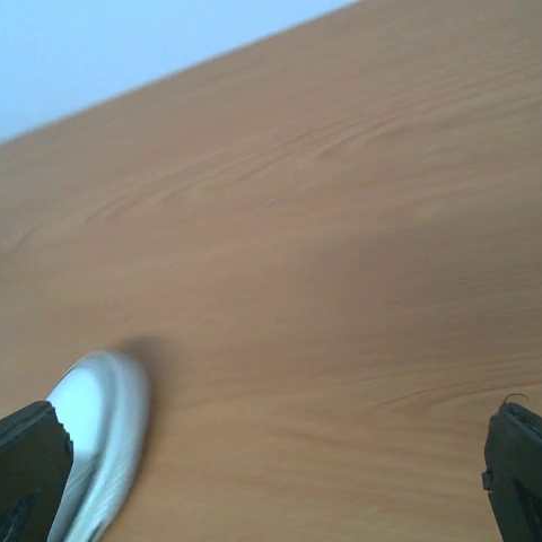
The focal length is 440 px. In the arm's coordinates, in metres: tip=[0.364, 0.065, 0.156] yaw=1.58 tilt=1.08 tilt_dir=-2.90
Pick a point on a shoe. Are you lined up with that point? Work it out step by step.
Shoe: at (99, 401)
Spot straight below the gripper: (397, 499)
Gap right in the picture ≈ -0.157 m
Gap up in the picture ≈ 0.052 m
Picture right, in the arm's axes = (cos(yaw), sin(yaw)) = (cos(1.58), sin(1.58)) = (-0.009, 1.000)
Picture up, in the arm's axes = (-sin(yaw), cos(yaw)) = (-1.000, -0.009)
Move = gap right * picture right + gap up * picture up = -0.157 * (-0.009, 1.000) + 0.052 * (-1.000, -0.009) = (-0.051, -0.157) m
Target = tip + move = (0.364, 0.065) + (-0.051, -0.157) = (0.313, -0.092) m
Distance to move = sqrt((-0.051)^2 + (-0.157)^2) = 0.165 m
Lined up (within 0.02 m)? 0.165 >= 0.02, so no
